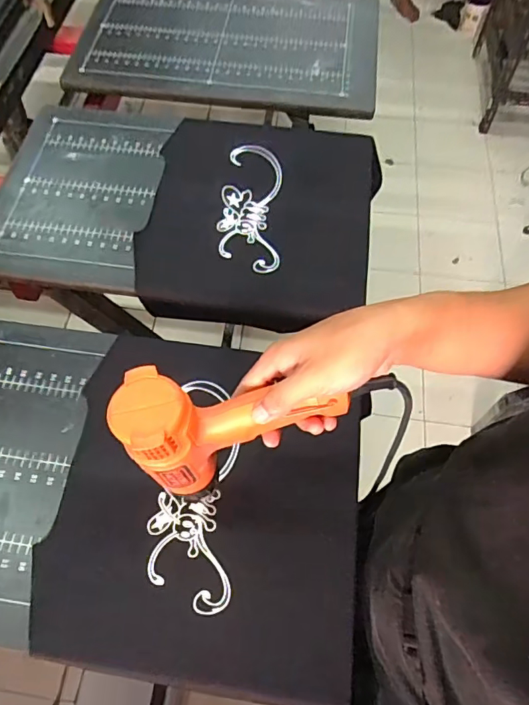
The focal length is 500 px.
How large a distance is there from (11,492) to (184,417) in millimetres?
319

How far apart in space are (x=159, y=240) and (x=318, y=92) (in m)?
0.498

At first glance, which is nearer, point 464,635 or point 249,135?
point 464,635

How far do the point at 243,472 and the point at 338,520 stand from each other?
0.400 ft

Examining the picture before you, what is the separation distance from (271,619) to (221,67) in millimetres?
1047

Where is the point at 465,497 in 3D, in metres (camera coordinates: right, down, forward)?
(0.152, 0.114, 0.386)

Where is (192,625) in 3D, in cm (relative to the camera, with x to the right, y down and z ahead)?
(-7.4, 28.5, 48.4)

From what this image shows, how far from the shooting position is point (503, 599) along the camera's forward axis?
0.316 meters

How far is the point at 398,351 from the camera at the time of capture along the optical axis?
38.4cm

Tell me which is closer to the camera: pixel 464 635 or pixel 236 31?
pixel 464 635

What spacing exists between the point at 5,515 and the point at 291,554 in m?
0.331

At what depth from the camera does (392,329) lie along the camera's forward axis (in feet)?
1.223

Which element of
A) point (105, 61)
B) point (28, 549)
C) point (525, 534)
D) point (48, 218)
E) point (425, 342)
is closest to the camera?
point (525, 534)

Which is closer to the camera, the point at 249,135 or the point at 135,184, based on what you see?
the point at 135,184

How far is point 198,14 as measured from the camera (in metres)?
1.219

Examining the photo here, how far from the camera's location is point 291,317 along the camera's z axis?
0.775 meters

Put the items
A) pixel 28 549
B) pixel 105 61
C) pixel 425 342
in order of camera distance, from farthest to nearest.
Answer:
pixel 105 61 > pixel 28 549 > pixel 425 342

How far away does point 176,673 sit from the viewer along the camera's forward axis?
1.492 feet

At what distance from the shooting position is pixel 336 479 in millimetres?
588

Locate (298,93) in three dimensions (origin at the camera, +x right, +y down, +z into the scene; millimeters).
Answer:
(59, -491, 1071)

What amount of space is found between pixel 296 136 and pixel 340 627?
81.9cm

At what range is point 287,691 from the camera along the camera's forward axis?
457 millimetres

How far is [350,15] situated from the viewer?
3.952 ft
